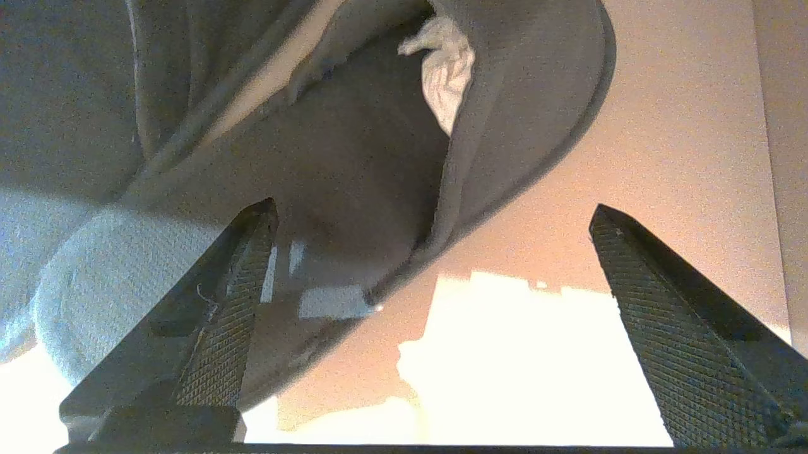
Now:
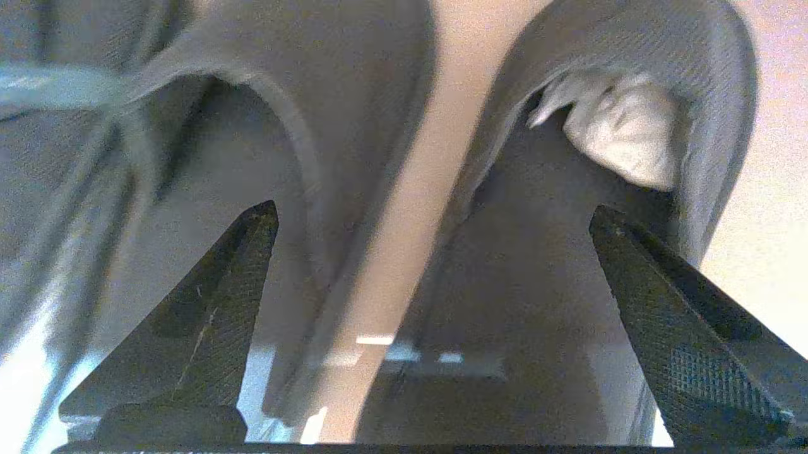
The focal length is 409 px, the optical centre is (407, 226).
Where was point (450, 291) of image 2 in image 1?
[276, 185]
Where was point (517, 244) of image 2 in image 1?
[354, 159]
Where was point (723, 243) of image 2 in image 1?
[528, 205]
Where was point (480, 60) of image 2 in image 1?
out of view
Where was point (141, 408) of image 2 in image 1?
on the gripper
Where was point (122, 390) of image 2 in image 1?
on the gripper
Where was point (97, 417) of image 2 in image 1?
on the gripper
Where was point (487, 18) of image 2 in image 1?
out of view
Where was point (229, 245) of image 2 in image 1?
on the gripper
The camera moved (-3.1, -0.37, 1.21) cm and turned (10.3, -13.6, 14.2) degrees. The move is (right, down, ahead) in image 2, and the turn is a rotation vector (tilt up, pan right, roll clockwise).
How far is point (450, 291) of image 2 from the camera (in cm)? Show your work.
In image 1: (276, 185)
Lens distortion: small
Without the rotation = (276, 185) rotated by (-10.3, 13.6, -14.2) degrees = (379, 279)
Disparity in x = 379 - 450 = -71 px
Pixels from centre = 379 - 407 = -28 px
Depth = (focal length · move right - pixels from centre · move ahead) / disparity = (409 · (-3.1) - (-28) · 1.21) / (-71) = (-1267.9 - (-33.88)) / (-71) = -1234.02 / (-71) = 17.4 cm
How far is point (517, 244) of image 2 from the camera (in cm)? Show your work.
In image 1: (354, 159)
Lens distortion: small
Without the rotation = (354, 159) rotated by (-10.3, 13.6, -14.2) degrees = (445, 236)
Disparity in x = 445 - 517 = -72 px
Pixels from centre = 445 - 407 = 38 px
Depth = (focal length · move right - pixels from centre · move ahead) / disparity = (409 · (-3.1) - 38 · 1.21) / (-72) = (-1267.9 - 45.98) / (-72) = -1313.88 / (-72) = 18.2 cm
